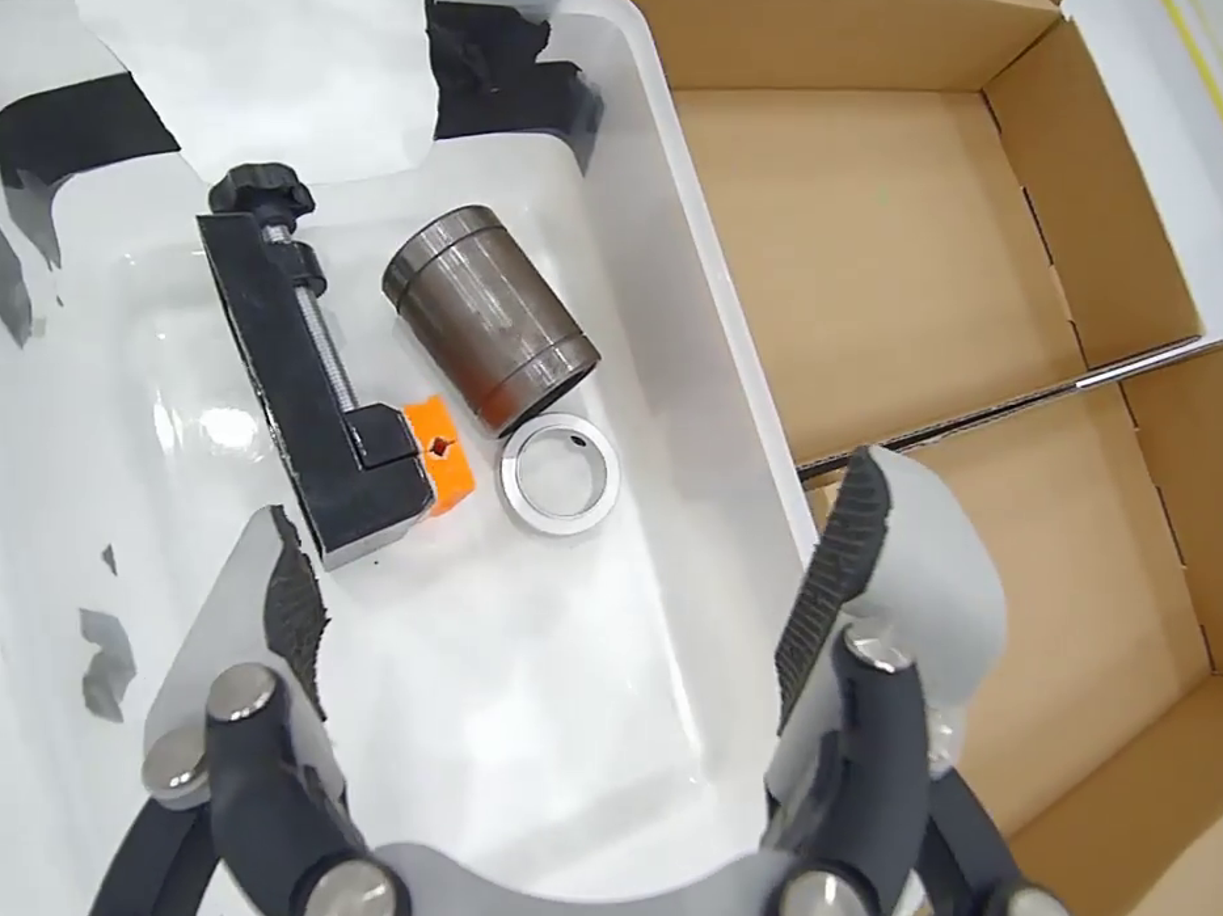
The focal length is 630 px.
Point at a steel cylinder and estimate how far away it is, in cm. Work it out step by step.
Pixel: (477, 305)
Edge pixels: (420, 229), (551, 401)
Span in the image = √((551 − 420)² + (401 − 229)²) = 216 px
Physical span ≈ 7.4 cm
Distance = focal length × physical span / span in the image = 630 × 7.4 / 216 = 21.6 cm
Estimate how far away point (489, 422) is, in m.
0.233
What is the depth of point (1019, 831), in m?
0.308
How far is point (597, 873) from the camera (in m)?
0.243
